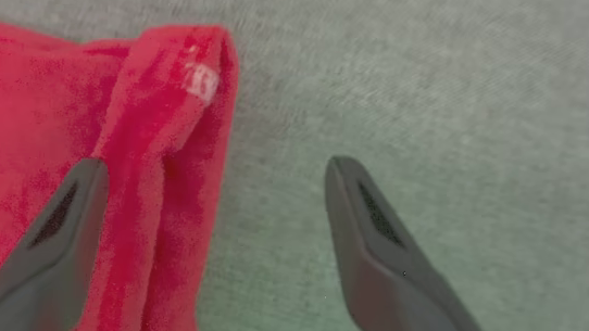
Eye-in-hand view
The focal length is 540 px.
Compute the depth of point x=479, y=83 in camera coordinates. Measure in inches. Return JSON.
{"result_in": 6.5}

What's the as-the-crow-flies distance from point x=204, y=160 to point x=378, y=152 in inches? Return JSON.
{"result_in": 2.0}

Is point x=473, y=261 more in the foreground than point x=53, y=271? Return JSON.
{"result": false}

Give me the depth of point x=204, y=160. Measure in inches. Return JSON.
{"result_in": 5.3}

